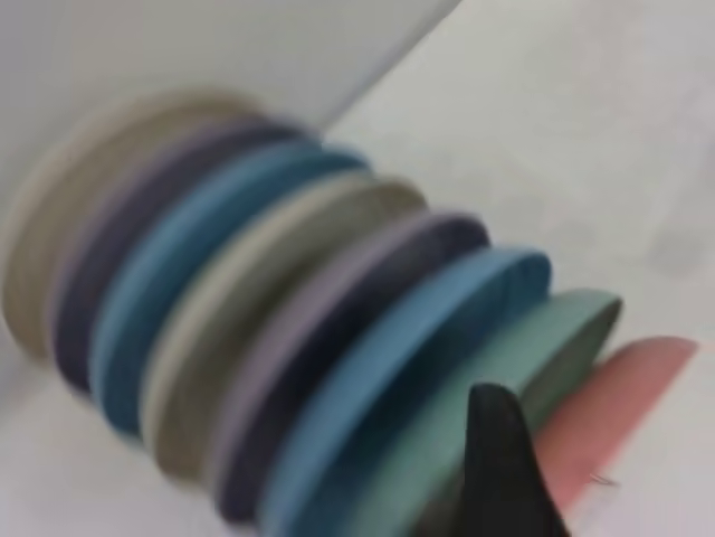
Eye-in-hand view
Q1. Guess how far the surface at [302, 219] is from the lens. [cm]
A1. About 28.4cm from the camera.

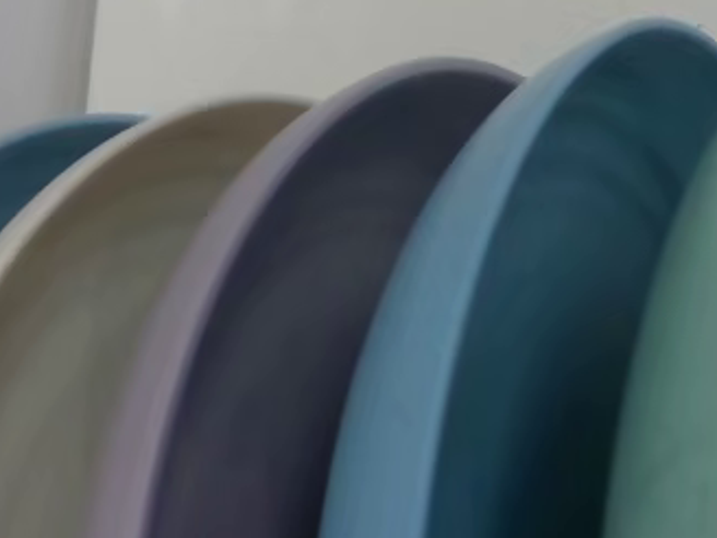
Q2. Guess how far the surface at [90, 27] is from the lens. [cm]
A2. About 45.2cm from the camera.

